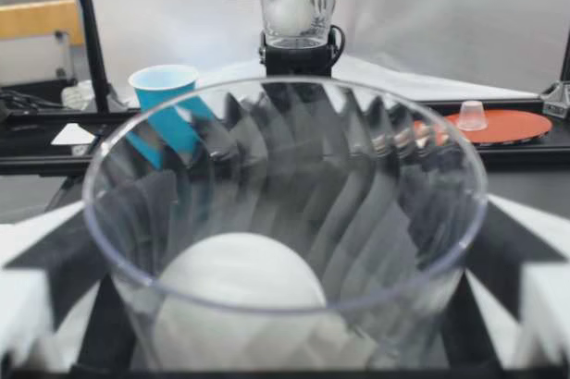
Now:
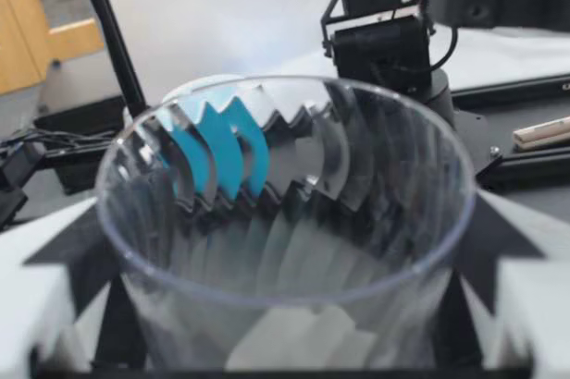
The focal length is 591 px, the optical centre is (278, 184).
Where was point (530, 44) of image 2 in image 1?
[407, 73]
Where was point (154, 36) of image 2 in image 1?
[119, 27]
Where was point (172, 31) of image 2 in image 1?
[133, 25]
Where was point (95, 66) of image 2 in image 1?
[20, 50]
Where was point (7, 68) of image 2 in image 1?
out of view
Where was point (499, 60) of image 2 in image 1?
[383, 82]
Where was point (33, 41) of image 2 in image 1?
out of view
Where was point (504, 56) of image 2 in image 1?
[388, 79]
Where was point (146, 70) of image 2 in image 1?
[108, 53]
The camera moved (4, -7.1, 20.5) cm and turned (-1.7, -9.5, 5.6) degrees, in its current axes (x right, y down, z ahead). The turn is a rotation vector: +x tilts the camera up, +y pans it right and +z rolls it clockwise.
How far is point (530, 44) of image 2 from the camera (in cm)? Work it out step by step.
In image 1: (407, 73)
Lens distortion: small
Corrected for the turn = (407, 73) rotated by (1.7, 9.5, -5.6) degrees = (502, 31)
Shift in x = 502 - 530 = -28 px
Pixels from centre = 502 - 278 = 224 px
Depth = (focal length × move right - pixels from centre × move ahead) / shift = (591 × 4 - 224 × 20.5) / (-28) = (2364 - 4592) / (-28) = -2228 / (-28) = 79.6 cm
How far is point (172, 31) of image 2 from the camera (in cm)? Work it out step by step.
In image 1: (133, 25)
Lens distortion: small
Corrected for the turn = (133, 25) rotated by (1.7, 9.5, -5.6) degrees = (218, 21)
Shift in x = 218 - 172 = 46 px
Pixels from centre = 218 - 278 = -60 px
Depth = (focal length × move right - pixels from centre × move ahead) / shift = (591 × 4 - (-60) × 20.5) / 46 = (2364 - (-1230)) / 46 = 3594 / 46 = 78.1 cm
